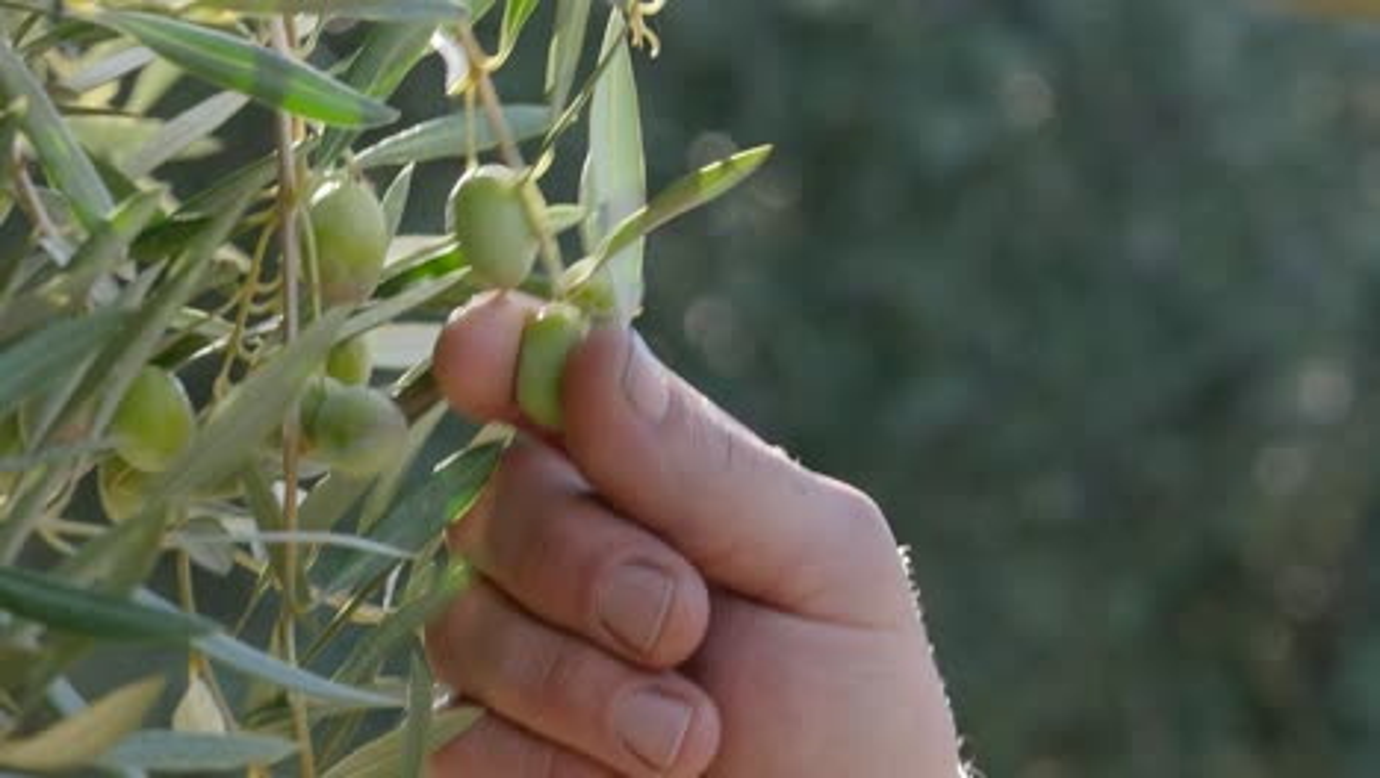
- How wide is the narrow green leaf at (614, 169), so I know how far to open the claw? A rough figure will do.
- 1 cm
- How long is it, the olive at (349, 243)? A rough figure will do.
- 2 cm
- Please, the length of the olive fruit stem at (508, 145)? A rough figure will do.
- 4 cm
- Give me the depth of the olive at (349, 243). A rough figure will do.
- 78 cm
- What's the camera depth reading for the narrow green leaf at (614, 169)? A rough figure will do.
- 84 cm
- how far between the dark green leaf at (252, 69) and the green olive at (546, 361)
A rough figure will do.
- 8 cm
